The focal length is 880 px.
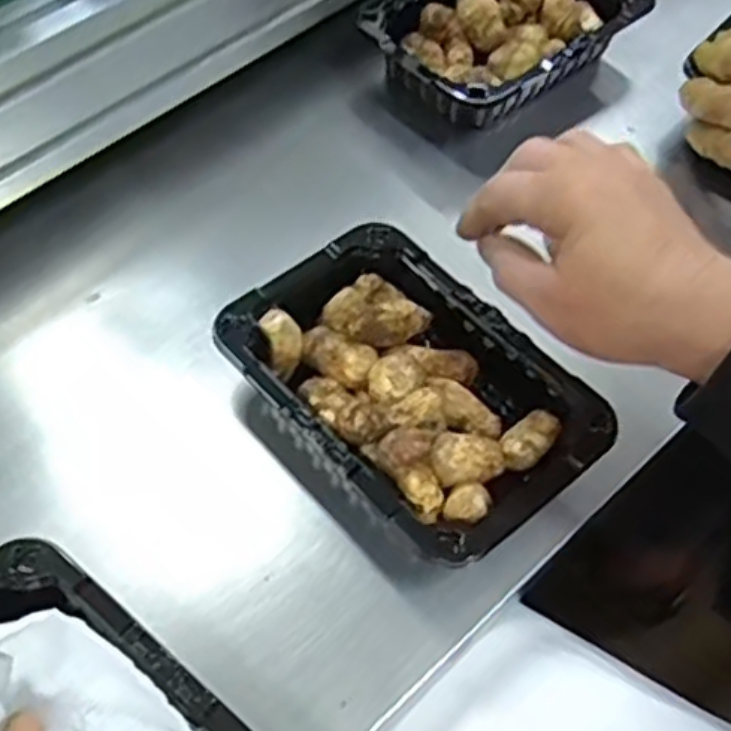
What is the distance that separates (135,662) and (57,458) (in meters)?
0.217

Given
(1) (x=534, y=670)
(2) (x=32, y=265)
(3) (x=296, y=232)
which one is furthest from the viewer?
(3) (x=296, y=232)

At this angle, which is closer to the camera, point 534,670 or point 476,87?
point 534,670

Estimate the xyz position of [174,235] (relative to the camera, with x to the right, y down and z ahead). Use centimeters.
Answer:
(-12.9, -8.6, 60.0)

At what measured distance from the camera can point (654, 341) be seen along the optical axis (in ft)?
1.171

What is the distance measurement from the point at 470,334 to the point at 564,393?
6.1 cm

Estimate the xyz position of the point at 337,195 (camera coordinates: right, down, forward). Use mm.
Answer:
(-19, -115, 613)

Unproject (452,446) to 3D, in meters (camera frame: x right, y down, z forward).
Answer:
(0.043, 0.041, 0.437)

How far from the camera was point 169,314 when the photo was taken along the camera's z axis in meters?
0.596

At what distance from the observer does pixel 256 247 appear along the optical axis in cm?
61.6

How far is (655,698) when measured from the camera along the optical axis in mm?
426

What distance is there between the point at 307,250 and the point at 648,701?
35.9cm

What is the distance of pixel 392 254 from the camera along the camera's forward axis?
1.642 ft

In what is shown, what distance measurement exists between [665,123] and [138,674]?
0.491m

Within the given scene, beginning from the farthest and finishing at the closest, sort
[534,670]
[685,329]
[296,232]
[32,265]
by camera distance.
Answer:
[296,232], [32,265], [534,670], [685,329]

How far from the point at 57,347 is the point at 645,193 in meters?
0.370

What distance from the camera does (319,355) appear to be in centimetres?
47.3

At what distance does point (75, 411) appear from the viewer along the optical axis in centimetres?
55.5

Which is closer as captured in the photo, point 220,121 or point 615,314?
point 615,314

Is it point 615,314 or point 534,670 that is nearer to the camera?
point 615,314

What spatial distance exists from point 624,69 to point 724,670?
0.645 m

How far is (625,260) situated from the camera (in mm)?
356

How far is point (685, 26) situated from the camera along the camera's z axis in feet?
3.074
